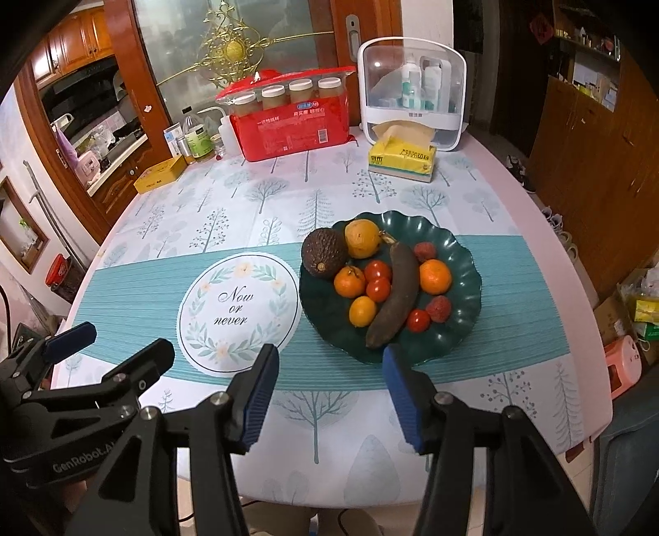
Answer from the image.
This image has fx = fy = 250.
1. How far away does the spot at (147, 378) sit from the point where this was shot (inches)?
3.7in.
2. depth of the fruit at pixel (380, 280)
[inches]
11.3in.
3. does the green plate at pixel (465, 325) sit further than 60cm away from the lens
No.
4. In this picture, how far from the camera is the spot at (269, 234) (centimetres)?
41.6cm.
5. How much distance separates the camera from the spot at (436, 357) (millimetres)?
243mm.
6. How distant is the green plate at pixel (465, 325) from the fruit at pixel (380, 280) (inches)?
4.6in.
